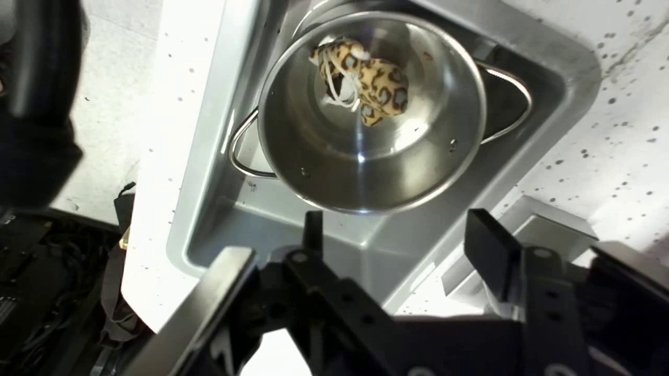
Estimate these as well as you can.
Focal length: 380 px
(1) From this vantage point, how far off is the silver pot at [334, 175]? Tell me briefly.
Solution: Roughly 28.3 cm.
(2) The point at [286, 209] vs the point at [382, 58]: is the first one nearer the camera?
Solution: no
(3) The point at [317, 91] vs the point at [99, 85]: is the first one nearer the camera?
Solution: yes
(4) how far is the point at [317, 91] from the silver pot at [334, 175] in real life
Tell me briefly.
Solution: Around 6.2 cm.
(5) what is distance of the plush toy at [384, 86] to the camera
Tell me briefly.
Solution: 24.7 cm, roughly.
(6) From where this photo was taken, how far away is the point at [538, 58]? Tell me briefly.
Solution: About 18.7 cm from the camera.
(7) depth from camera for the point at [172, 90]
Tell me briefly.
Solution: Maybe 20.4 cm.
(8) Please tell me the depth of the point at [277, 31] as seen from the camera. Tell me briefly.
Solution: 22.1 cm.
